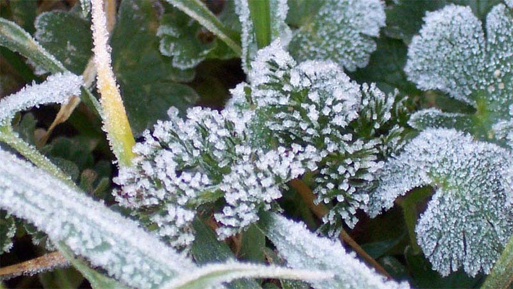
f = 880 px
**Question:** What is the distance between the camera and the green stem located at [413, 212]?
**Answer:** That's 14.1 centimeters.

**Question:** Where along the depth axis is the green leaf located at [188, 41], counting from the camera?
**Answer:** The green leaf located at [188, 41] sits about 15.2 centimeters away.

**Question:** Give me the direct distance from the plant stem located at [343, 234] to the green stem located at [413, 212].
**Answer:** It comes to 1.2 centimeters.

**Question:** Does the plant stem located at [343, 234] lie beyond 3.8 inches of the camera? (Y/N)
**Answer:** Y

